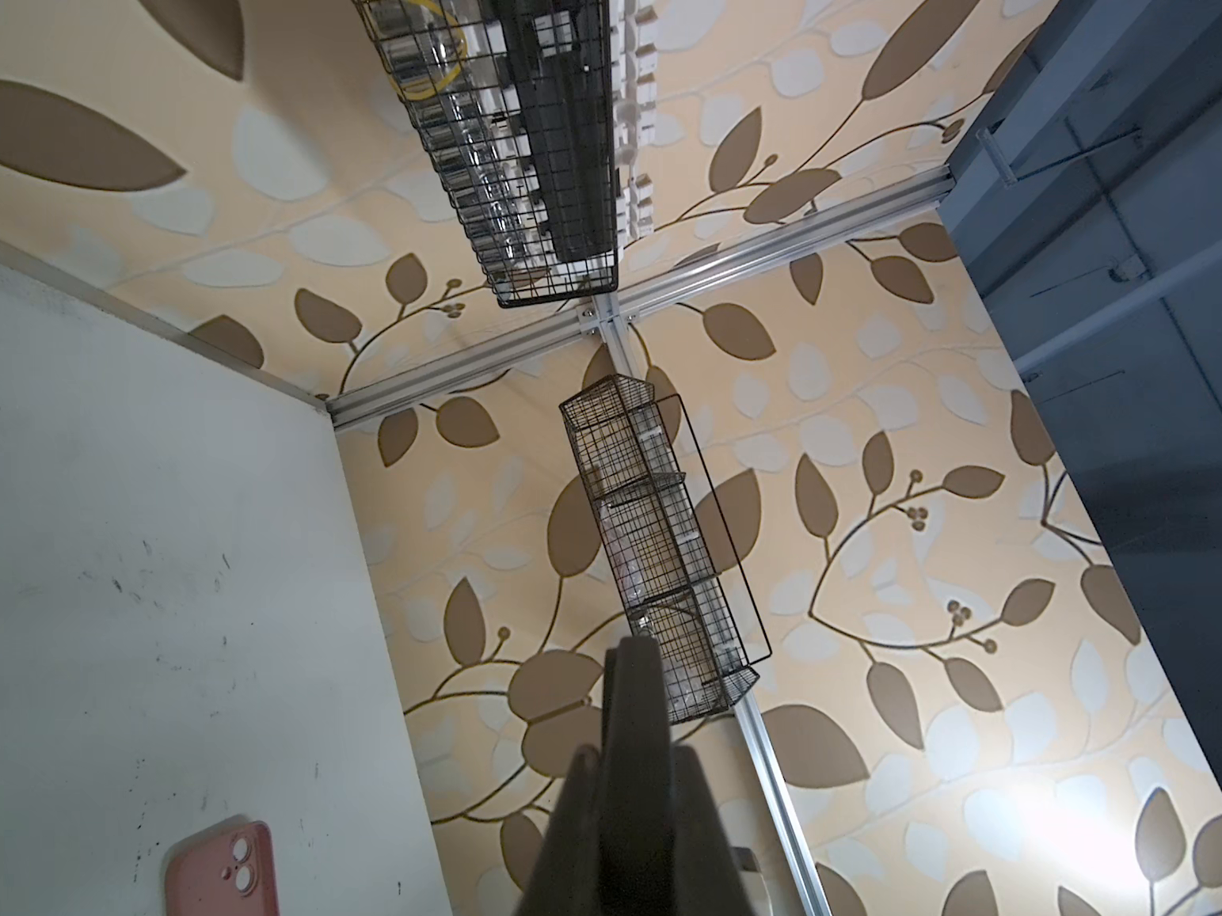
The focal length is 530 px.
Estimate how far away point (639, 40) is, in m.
0.239
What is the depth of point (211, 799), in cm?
37.9
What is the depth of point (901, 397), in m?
0.761
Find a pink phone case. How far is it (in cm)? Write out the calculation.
Position in the image: (218, 915)
Endpoints: (164, 894), (276, 885)
Span in the image = √((276 − 164)² + (894 − 885)²) = 112 px
Actual span ≈ 7.6 cm
Depth = focal length × actual span ÷ span in the image = 530 × 7.6 ÷ 112 = 36.0 cm
